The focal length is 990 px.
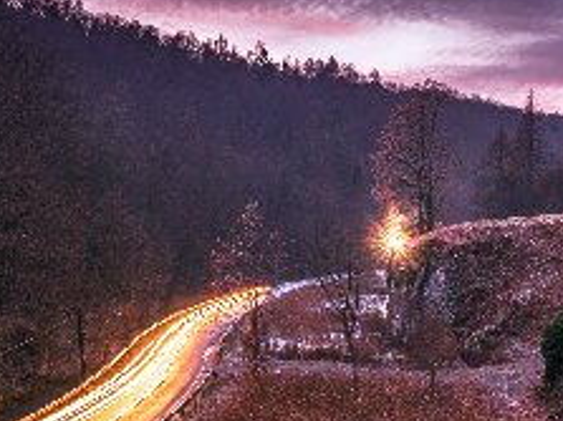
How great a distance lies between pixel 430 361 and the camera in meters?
39.1

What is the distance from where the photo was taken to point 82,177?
77828mm

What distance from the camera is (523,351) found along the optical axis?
3912cm

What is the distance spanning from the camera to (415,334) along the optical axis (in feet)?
148

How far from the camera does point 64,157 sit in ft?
248

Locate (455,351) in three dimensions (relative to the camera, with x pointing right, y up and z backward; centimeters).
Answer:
(741, -605, -4170)

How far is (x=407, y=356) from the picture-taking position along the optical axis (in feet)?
142

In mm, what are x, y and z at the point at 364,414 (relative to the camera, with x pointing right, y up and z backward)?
(2823, -6884, -33393)

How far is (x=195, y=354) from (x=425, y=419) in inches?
939

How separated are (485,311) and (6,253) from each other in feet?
82.3

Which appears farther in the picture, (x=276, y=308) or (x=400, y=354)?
(x=276, y=308)

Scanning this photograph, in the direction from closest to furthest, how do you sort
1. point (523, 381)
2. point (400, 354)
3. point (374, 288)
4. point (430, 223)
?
1. point (523, 381)
2. point (400, 354)
3. point (430, 223)
4. point (374, 288)

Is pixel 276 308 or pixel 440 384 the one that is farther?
pixel 276 308

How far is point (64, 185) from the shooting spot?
240 ft

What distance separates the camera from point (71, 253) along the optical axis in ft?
209

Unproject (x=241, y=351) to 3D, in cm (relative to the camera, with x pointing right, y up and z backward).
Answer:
(-192, -715, -5123)

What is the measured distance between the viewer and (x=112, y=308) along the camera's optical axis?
73791 mm

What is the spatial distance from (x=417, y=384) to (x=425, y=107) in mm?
29378

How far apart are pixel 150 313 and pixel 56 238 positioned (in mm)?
19327

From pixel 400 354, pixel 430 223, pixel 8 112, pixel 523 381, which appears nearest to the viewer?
pixel 523 381

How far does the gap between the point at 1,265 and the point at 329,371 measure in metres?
21.7

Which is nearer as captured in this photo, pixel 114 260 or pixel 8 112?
pixel 8 112

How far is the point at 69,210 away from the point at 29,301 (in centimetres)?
673
